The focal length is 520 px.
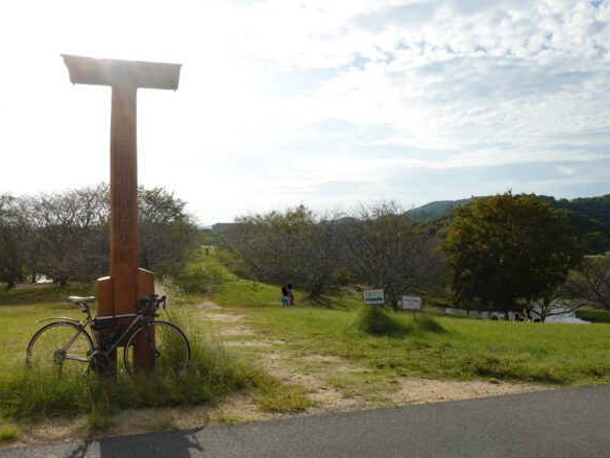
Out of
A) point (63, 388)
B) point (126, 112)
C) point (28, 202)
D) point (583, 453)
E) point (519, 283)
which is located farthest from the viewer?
point (28, 202)

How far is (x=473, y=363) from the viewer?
6.99 meters

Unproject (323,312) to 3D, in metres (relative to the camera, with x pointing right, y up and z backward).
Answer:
(0.60, -2.72, -16.90)

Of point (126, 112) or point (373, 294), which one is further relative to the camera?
point (373, 294)

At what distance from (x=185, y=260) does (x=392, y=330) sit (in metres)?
25.2

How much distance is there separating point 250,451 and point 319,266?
29834mm

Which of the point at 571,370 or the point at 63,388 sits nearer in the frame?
the point at 63,388

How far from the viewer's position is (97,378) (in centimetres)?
517

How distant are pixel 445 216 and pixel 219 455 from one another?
215 ft

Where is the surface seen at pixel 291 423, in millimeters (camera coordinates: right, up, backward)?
(-122, -1721, -4581)

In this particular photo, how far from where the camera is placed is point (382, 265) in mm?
29698

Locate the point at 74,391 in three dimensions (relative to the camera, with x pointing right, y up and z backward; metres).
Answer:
(-2.20, -1.55, -4.84)

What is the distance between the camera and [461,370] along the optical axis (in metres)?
6.75

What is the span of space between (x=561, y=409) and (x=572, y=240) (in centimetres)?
2902

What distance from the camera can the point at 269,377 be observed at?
6078 mm

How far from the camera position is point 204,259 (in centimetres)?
5328

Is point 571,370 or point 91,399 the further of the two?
point 571,370

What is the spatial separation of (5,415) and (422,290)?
37208 mm

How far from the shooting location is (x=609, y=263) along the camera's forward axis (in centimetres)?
3013

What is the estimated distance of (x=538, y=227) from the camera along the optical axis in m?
30.7

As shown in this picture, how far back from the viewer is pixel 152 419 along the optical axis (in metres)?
4.59

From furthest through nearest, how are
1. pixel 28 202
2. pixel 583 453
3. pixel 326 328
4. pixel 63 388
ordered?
1. pixel 28 202
2. pixel 326 328
3. pixel 63 388
4. pixel 583 453

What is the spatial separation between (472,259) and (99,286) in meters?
28.9
